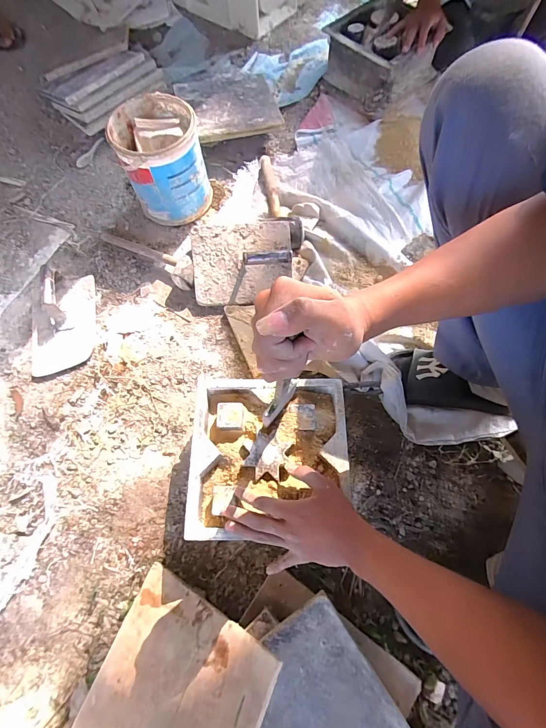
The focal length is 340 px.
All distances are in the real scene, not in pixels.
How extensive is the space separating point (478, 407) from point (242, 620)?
0.528 m

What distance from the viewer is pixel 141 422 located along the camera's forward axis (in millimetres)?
660

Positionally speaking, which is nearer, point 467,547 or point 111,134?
point 467,547

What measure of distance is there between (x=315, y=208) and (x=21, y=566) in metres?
0.905

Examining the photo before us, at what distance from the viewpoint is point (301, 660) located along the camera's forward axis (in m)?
0.461

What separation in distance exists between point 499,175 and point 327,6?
1.241m

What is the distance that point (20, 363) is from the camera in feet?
2.356

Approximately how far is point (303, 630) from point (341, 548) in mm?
164

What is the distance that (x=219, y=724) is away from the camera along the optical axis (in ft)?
1.338

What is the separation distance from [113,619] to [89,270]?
696mm

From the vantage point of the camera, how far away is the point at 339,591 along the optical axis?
546 mm

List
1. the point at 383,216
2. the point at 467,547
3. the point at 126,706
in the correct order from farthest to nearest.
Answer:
the point at 383,216 → the point at 467,547 → the point at 126,706

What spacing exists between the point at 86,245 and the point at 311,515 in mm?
794

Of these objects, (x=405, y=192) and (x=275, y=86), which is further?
(x=275, y=86)

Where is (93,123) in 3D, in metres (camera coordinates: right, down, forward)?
(-0.459, -0.616, 0.885)

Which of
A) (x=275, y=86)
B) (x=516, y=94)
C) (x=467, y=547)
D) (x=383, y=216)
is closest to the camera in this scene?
(x=516, y=94)

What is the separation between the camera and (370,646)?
50.1cm

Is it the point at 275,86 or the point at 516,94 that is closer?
the point at 516,94

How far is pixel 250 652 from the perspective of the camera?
43.4cm

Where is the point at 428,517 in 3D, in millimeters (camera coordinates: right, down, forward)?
(263, 259, 583)

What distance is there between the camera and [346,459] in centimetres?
49.6

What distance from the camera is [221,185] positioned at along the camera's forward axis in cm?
86.7

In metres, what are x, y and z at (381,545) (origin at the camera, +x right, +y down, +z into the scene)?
(0.121, 0.202, 0.385)
